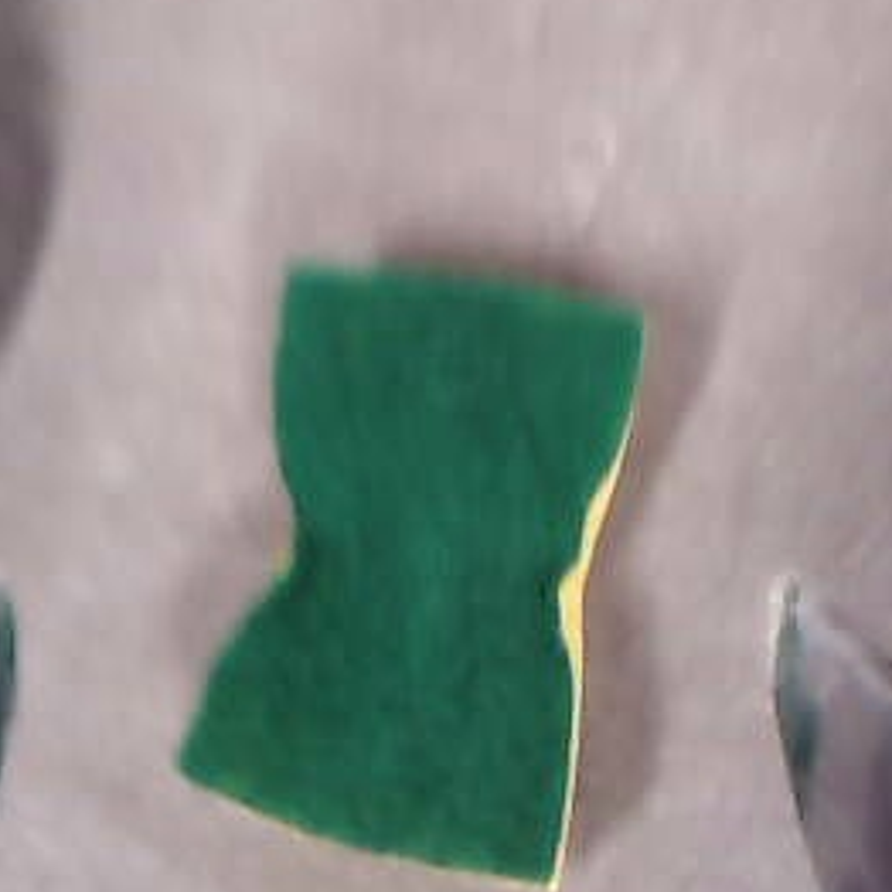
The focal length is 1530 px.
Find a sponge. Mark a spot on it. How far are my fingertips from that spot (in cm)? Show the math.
Where the fingertips would meet: pixel (397, 621), depth ≈ 13.4 cm
Sponge: pixel (396, 696), depth ≈ 25.4 cm
Ahead = object depth - fingertip depth = 25.4 - 13.4 = 12.0 cm
Right of the fingertips ≈ 0.0 cm
Down from the fingertips ≈ 3.6 cm
Distance = √(ahead² + right² + down²) = √(12.0² + 0.0² + 3.6²) = 12.5 cm
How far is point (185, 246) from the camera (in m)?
0.322
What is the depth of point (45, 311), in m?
0.325
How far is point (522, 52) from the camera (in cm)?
31.6
